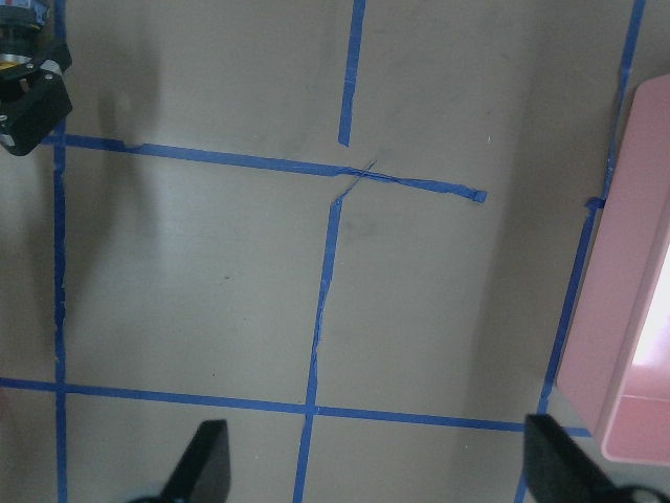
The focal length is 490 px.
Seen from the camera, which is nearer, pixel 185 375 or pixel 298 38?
pixel 298 38

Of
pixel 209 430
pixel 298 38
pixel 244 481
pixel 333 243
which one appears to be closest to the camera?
pixel 209 430

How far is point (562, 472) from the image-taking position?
11.9 centimetres

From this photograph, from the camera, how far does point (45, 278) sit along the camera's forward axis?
0.452m

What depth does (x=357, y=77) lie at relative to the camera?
422 mm

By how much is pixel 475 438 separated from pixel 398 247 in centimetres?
22.2

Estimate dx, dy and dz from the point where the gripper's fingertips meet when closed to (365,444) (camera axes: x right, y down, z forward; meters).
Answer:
(0.018, 0.142, 0.343)

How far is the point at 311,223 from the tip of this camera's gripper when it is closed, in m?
0.303

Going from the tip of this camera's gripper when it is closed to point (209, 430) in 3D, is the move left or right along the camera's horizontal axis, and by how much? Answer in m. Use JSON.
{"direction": "left", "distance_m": 0.048}

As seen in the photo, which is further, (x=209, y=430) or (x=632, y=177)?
(x=632, y=177)

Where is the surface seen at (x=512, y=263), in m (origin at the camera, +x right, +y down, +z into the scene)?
(0.167, 0.011, 0.465)

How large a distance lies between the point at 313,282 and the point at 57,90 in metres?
0.256

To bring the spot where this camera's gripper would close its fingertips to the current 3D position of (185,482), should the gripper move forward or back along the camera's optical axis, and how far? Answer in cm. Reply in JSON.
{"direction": "back", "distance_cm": 4.9}

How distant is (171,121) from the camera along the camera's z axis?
424 mm

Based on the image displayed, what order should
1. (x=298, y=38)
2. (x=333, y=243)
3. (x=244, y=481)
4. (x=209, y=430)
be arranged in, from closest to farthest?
(x=209, y=430) → (x=298, y=38) → (x=333, y=243) → (x=244, y=481)

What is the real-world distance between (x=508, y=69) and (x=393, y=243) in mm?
183

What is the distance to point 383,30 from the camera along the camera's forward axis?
0.414 meters

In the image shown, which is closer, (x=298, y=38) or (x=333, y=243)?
(x=298, y=38)

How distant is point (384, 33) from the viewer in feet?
1.360

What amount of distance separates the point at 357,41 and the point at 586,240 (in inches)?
11.06

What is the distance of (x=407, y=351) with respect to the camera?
48.1cm

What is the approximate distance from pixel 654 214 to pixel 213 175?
36.5cm

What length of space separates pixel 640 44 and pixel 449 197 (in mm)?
211

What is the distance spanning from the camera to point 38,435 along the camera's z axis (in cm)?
48.7

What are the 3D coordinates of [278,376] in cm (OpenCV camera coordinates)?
(-5.8, 12.4, 48.2)

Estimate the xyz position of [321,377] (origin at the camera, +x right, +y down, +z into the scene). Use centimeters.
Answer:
(-1.5, 12.5, 48.4)

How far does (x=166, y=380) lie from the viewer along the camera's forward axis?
47.9 centimetres
